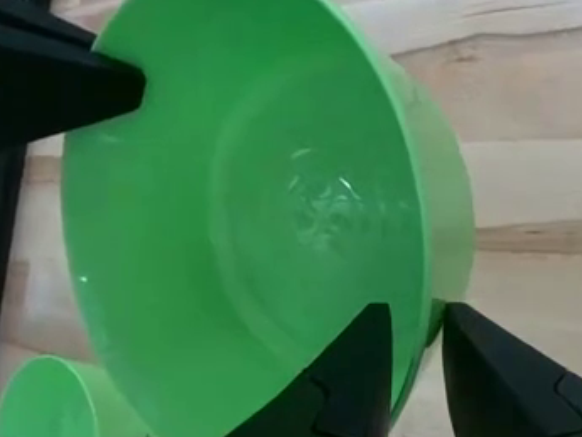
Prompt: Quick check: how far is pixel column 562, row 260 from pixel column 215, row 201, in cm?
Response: 15.9 centimetres

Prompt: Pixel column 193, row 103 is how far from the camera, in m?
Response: 0.165 metres

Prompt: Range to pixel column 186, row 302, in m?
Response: 0.176 metres

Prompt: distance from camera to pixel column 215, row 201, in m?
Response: 0.179 metres

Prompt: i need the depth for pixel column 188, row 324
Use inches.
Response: 6.8 inches

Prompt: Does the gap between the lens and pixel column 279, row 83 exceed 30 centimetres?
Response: No

